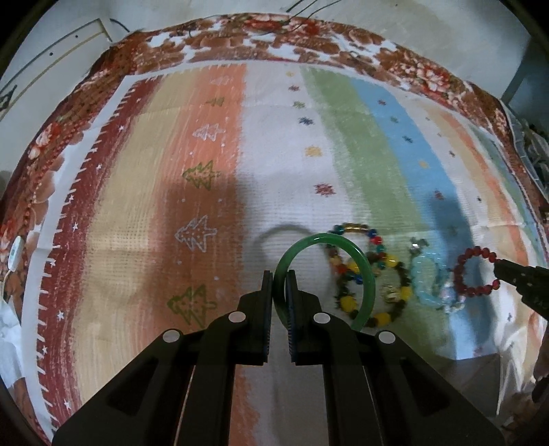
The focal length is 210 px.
For the spot at (138, 113) and the spot at (132, 316), whose distance to the camera is larger? Answer: the spot at (138, 113)
For the spot at (105, 269) and the spot at (232, 68), whose distance to the camera is larger? Answer: the spot at (232, 68)
What's the z-distance of the spot at (259, 253) from the camera in cm? Answer: 18.6 cm
Not the pixel distance, the real one: how far is the spot at (232, 68) from the spot at (243, 273) in cm? Answer: 41.6 cm
Distance of the spot at (353, 282) from the lens in cm? Answer: 18.2 cm
Range to the spot at (243, 273) in cm? Answer: 17.6 cm
What is the direct line distance between the spot at (105, 269) and the spot at (259, 253) in cm? Answer: 16.2 cm
What's the distance between the spot at (353, 282) and the spot at (132, 316) in cm? Answer: 20.5 cm
